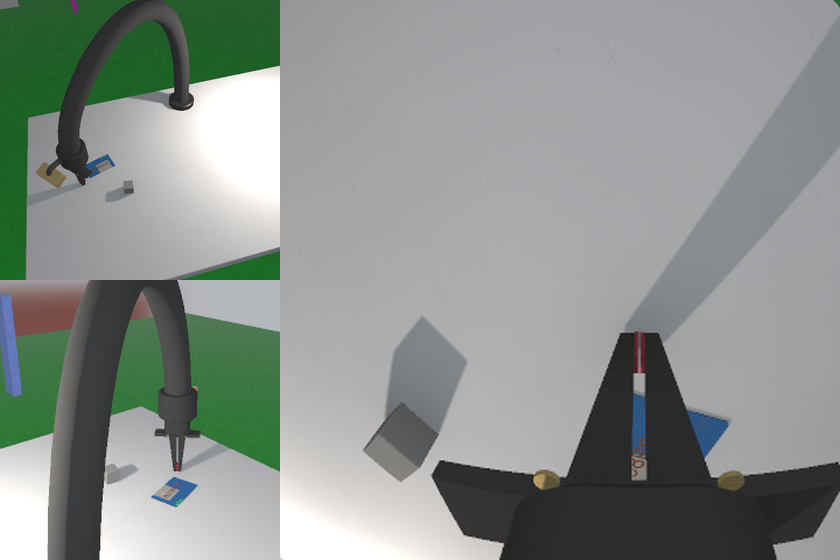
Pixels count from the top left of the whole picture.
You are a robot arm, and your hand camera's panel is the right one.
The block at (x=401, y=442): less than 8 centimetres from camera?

nope

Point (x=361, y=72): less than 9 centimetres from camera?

nope

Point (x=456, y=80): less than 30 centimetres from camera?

yep

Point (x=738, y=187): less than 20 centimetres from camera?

yep

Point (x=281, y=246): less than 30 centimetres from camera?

yep

